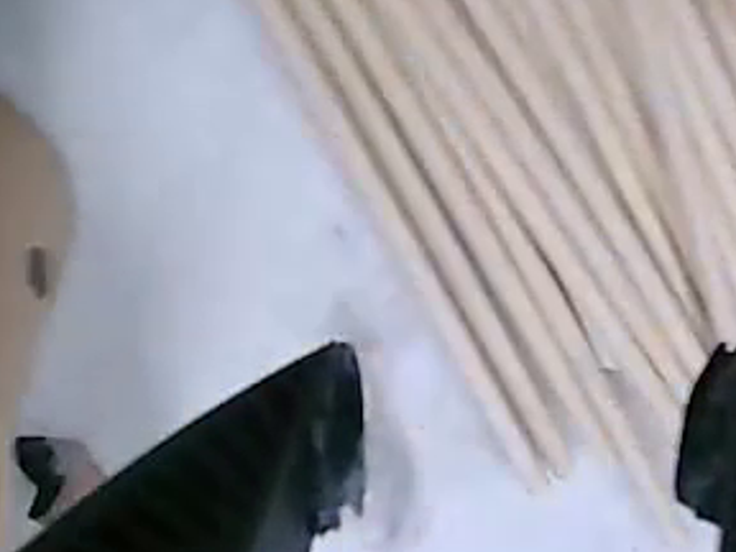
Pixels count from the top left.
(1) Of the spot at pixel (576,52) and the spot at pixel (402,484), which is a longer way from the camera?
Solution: the spot at pixel (402,484)
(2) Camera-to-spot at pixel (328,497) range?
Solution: 13.0 cm
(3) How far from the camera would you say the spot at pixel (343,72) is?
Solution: 21.0 cm
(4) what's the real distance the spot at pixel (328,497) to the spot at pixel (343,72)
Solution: 10.1 cm
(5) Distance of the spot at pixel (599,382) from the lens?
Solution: 23.4 cm
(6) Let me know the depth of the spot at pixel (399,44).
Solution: 20.9 cm
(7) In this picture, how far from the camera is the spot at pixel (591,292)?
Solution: 22.6 cm
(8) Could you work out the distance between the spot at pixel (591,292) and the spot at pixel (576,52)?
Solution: 4.8 cm
